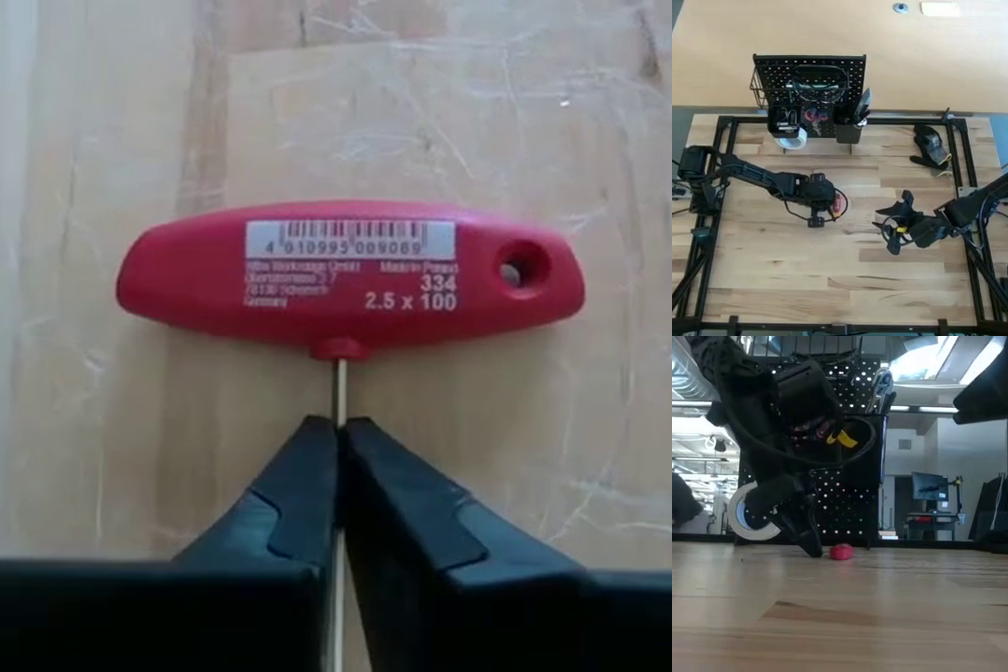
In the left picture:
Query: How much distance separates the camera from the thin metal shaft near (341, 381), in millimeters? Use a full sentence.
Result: The thin metal shaft near (341, 381) has a depth from the camera of 106 mm.
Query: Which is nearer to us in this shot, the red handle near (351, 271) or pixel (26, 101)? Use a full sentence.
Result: Of the red handle near (351, 271) and pixel (26, 101), nearest the camera position is the red handle near (351, 271).
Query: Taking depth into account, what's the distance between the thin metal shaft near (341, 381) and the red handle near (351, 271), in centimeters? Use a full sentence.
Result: Taking depth into account, the thin metal shaft near (341, 381) and the red handle near (351, 271) are 2.0 cm apart.
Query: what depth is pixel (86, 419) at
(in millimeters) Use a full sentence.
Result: The camera is separated from pixel (86, 419) by 111 mm.
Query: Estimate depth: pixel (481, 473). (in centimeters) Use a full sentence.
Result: Relative to the camera, pixel (481, 473) sits at a depth of 10.6 cm.
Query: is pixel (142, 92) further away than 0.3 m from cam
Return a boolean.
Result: False
